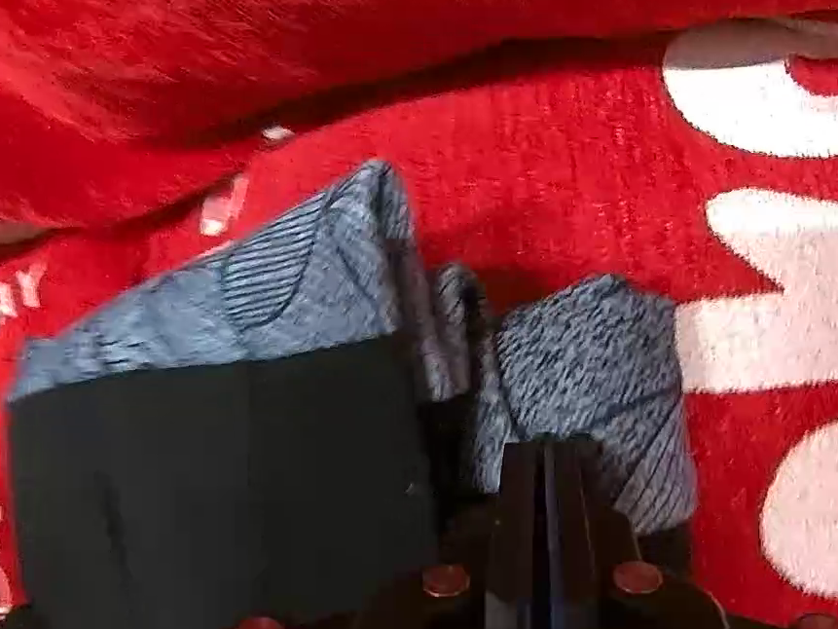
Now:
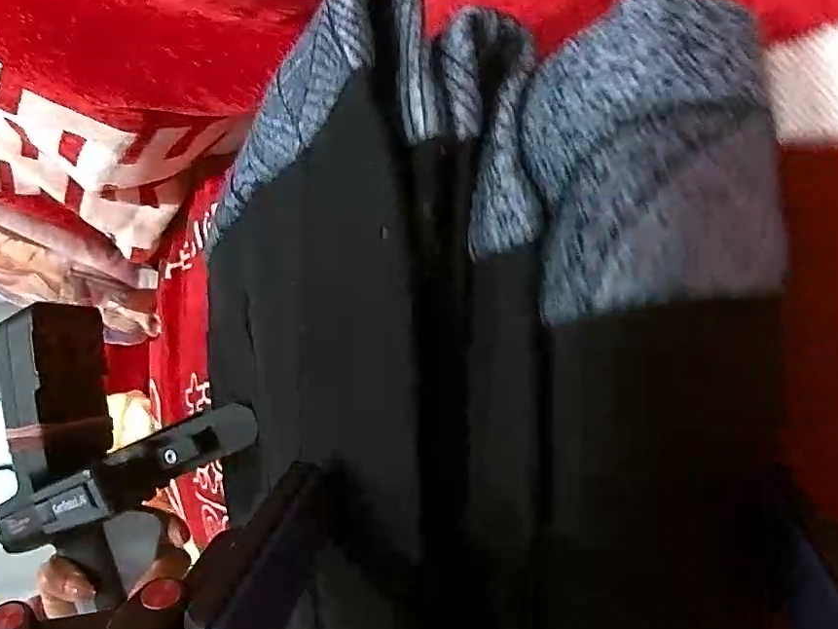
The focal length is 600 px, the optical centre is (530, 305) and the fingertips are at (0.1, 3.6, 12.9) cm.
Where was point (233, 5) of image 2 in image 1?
[81, 113]
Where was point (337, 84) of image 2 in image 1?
[351, 335]
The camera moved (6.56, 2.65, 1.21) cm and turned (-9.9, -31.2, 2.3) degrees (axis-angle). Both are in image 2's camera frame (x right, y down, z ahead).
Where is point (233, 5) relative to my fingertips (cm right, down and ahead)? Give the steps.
Same point in image 1: (81, 113)
Lens distortion: too large to triangulate
Depth by eye ≈ 21.7 cm
Right of the camera ≈ -13.2 cm
Down from the camera ≈ -13.3 cm
From the fingertips = (right, down, depth) − fingertips = (-13.2, -13.3, 21.7) − (0.1, 3.6, 12.9) = (-13.3, -16.9, 8.8) cm
Would closing now pinch that exact spot? no
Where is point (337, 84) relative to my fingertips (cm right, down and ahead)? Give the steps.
Same point in image 1: (351, 335)
Lens distortion: significant, but it mostly cancels in the depth
With the camera's turn undone = (351, 335) rotated by (9.9, 31.2, -2.3) degrees = (686, 229)
Shift in x = 686 − 337 = 349 px
Pixels from centre = 686 − 530 = 156 px
Depth = (focal length × move right − pixels from centre × move ahead) ÷ shift = (600 × 6.56 − 156 × 1.21) ÷ 349 = (3936 − 188.76) ÷ 349 = 3747.24 ÷ 349 = 10.7 cm
Right of the camera ≈ -3.8 cm
Down from the camera ≈ -4.3 cm
From the fingertips = (right, down, depth) − fingertips = (-3.8, -4.3, 10.7) − (0.1, 3.6, 12.9) = (-3.9, -7.9, -2.2) cm
Would closing now pinch that exact spot? no
